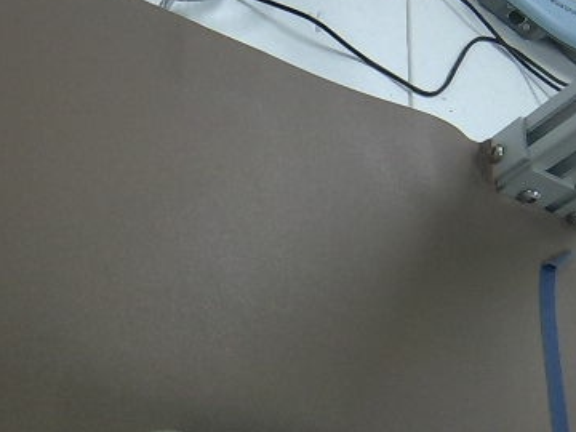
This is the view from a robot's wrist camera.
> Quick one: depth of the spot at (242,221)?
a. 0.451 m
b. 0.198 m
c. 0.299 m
c
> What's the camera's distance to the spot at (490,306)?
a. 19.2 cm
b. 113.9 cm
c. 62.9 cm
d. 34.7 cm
d
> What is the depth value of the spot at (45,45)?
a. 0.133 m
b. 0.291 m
b
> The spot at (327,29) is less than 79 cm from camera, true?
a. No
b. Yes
b
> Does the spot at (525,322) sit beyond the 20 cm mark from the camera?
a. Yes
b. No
a
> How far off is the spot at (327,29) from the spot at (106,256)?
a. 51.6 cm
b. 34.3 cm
b
